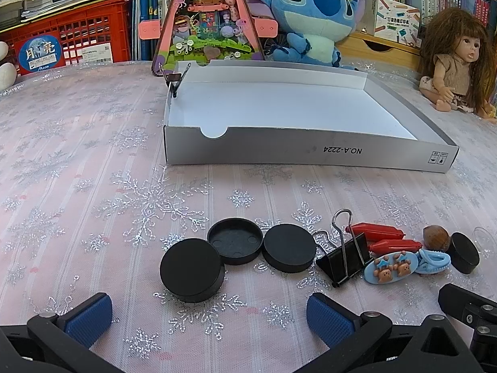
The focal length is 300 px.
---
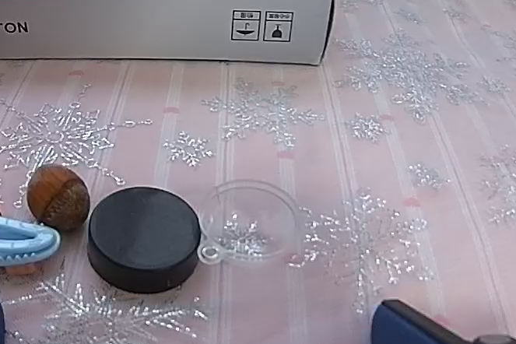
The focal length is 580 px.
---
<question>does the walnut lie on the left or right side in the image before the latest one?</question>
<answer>right</answer>
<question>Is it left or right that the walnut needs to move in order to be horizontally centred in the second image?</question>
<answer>right</answer>
